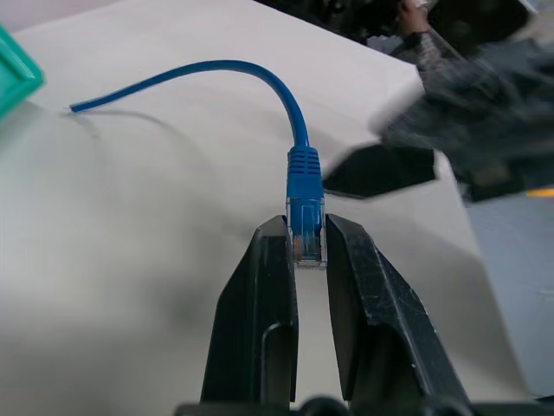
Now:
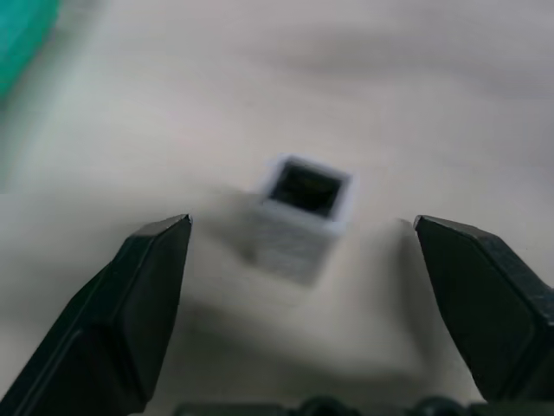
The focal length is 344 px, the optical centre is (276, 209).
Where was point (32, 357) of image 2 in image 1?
on the gripper
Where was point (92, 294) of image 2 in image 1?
on the gripper
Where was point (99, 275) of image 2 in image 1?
on the gripper
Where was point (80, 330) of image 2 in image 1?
on the gripper
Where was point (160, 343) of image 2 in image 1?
on the gripper
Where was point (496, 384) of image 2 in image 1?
on the gripper
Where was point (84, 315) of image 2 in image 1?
on the gripper
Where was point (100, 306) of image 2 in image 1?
on the gripper
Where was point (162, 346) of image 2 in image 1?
on the gripper
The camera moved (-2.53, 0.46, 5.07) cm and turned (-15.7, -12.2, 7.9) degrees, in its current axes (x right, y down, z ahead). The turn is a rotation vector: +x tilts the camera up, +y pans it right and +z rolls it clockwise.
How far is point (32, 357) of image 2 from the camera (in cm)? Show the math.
Same point in image 1: it moves with the camera, so can't triangulate
Estimated depth ≈ 5.5 cm
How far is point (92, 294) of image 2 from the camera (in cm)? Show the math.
Same point in image 1: it moves with the camera, so can't triangulate
Estimated depth ≈ 6.3 cm
